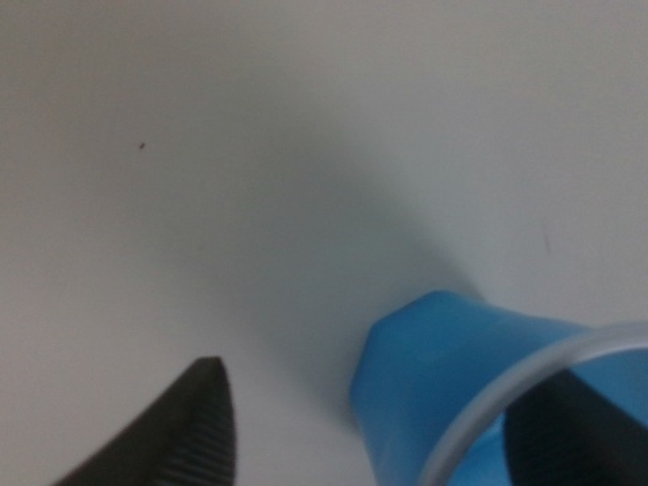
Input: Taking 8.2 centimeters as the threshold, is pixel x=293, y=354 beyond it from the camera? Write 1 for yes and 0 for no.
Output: 1
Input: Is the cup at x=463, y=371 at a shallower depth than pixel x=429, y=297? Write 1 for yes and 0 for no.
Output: 1
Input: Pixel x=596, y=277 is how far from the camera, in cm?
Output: 17.3 centimeters
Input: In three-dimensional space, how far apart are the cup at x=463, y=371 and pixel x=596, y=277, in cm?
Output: 6.8 centimeters
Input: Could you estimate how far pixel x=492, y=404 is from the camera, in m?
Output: 0.116 meters
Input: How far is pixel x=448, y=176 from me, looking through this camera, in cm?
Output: 16.1 centimeters
